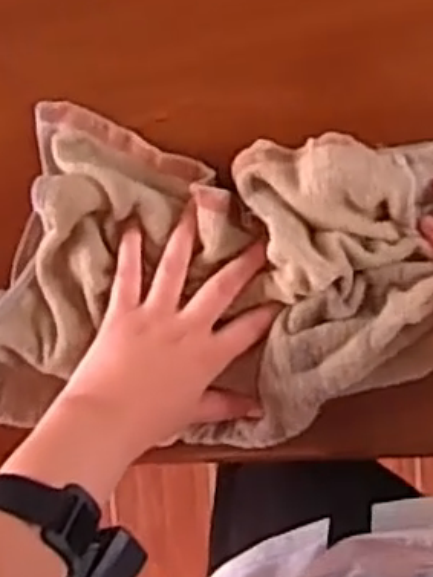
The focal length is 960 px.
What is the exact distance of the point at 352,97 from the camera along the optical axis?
1.860 feet

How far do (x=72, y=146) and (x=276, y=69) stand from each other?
0.425 feet

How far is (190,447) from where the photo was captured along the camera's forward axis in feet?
2.007

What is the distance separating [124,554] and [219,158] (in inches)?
9.22

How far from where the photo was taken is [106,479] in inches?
20.92

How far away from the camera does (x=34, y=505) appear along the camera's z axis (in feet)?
1.576

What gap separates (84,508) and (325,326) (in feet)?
0.563

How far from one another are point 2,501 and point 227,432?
16.7cm

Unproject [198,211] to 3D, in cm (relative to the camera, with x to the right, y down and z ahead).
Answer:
(-1.1, -4.5, 56.3)

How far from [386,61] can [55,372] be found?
0.892ft

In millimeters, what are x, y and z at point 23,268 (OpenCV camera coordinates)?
(-119, -12, 592)

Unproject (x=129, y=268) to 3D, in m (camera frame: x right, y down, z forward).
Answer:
(-0.052, -0.012, 0.569)

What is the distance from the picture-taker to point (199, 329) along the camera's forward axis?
566 millimetres

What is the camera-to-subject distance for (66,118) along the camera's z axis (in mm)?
573

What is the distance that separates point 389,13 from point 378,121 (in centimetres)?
6.3

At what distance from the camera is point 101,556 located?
0.525 meters

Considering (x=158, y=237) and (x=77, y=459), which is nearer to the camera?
(x=77, y=459)

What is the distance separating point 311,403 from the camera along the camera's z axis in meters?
0.558

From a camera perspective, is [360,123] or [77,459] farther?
[360,123]

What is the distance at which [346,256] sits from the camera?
1.760 feet
